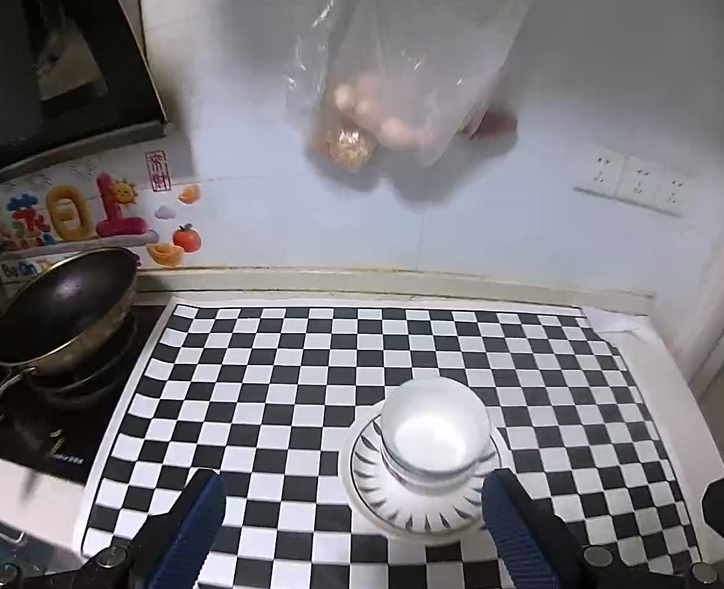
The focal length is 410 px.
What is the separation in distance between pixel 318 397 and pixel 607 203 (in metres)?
0.587

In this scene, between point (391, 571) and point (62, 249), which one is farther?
point (62, 249)

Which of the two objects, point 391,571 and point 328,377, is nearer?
point 391,571

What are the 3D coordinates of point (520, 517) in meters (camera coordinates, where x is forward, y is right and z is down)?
(0.084, 0.040, 0.053)

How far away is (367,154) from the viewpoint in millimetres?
565

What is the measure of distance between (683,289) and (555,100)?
47.3 cm

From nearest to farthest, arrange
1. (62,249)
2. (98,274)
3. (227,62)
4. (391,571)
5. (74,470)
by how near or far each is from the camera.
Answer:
(391,571)
(74,470)
(227,62)
(98,274)
(62,249)

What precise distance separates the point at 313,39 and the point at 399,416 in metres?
0.443

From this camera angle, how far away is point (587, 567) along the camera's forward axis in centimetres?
6.2

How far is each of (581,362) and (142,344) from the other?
0.743m

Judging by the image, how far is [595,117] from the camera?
529mm

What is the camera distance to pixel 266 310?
710 mm

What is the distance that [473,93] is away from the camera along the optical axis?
467mm

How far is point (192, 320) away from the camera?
2.243ft

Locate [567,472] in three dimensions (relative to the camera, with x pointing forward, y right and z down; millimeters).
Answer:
(451, 275, 223)

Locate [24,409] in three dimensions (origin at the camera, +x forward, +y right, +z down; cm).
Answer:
(49.4, -57.1, 16.6)

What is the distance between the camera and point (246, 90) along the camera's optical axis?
1.795ft

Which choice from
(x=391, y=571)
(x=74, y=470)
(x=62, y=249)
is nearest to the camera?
(x=391, y=571)

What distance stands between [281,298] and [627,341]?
2.173ft

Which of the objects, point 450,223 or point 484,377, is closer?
point 484,377

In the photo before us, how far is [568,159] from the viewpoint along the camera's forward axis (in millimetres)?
581

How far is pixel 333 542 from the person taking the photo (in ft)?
1.261

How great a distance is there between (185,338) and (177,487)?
0.930ft
